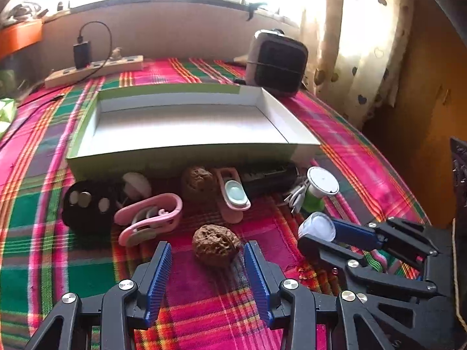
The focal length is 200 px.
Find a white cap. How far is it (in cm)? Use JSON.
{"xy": [318, 226], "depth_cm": 13.4}
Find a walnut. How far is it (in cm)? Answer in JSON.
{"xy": [215, 246], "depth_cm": 11.3}
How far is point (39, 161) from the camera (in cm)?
16.6
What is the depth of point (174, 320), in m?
0.101
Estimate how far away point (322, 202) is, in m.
0.171
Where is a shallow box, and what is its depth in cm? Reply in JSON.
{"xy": [194, 156], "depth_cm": 15.7}
